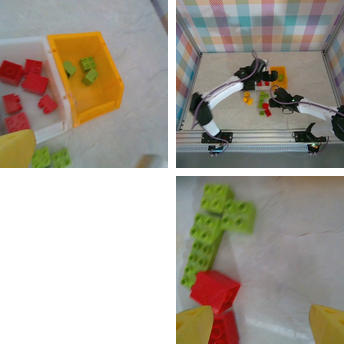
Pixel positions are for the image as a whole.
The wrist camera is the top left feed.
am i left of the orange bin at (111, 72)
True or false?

true

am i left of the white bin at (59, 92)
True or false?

false

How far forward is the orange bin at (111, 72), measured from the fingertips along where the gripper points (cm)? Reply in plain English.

The remaining forward travel before the fingers are even with the orange bin at (111, 72) is 21.5 cm.

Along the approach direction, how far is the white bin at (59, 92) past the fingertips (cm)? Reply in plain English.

The white bin at (59, 92) lies ahead of the gripper tips, along the gripper axis, by 13.9 cm.

